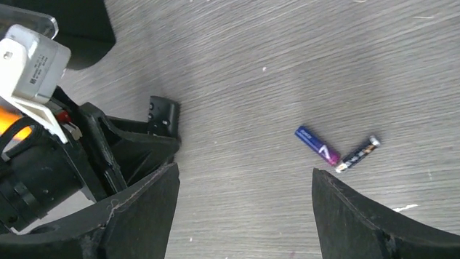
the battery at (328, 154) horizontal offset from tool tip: 6.8 centimeters right
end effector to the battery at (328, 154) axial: 7.5 centimeters
